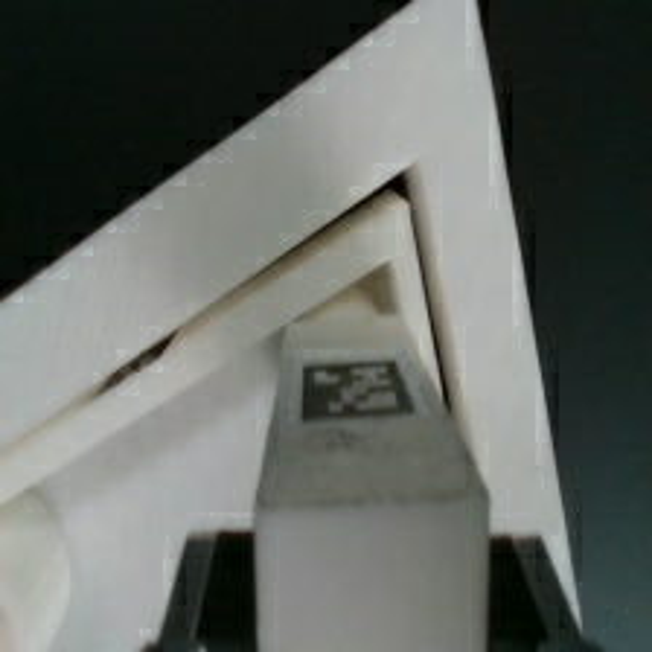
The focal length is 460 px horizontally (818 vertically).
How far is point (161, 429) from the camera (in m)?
0.151
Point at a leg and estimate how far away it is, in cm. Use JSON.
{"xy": [362, 467], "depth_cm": 6.5}
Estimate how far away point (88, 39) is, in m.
0.134
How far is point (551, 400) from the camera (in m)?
0.152
